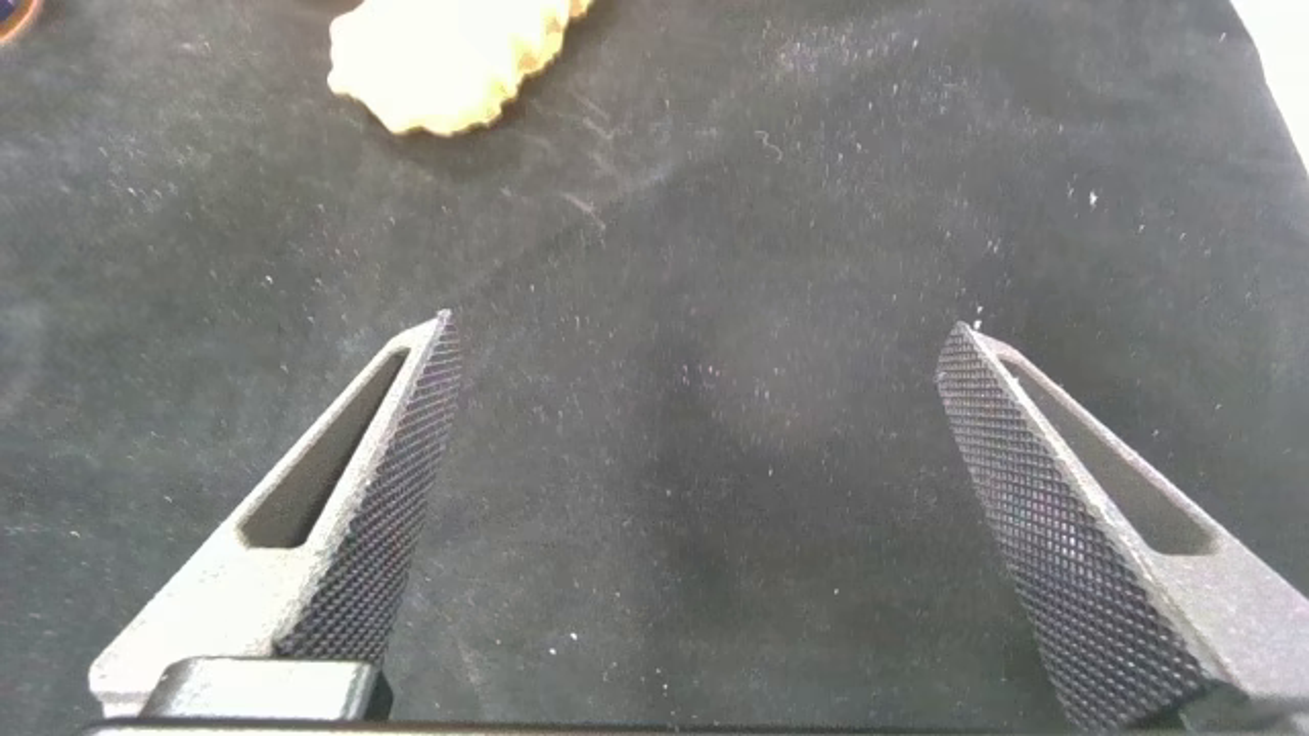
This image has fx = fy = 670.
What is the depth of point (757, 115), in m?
0.237
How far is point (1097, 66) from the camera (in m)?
0.249
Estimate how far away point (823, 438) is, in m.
0.189
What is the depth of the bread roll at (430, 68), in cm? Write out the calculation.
Physical size ≈ 7.1 cm
Edge pixels: (332, 68), (543, 68)
Size in pixels = 543 − 332 = 211 px
Depth = focal length × physical size / size in pixels = 670 × 7.1 / 211 = 22.5 cm
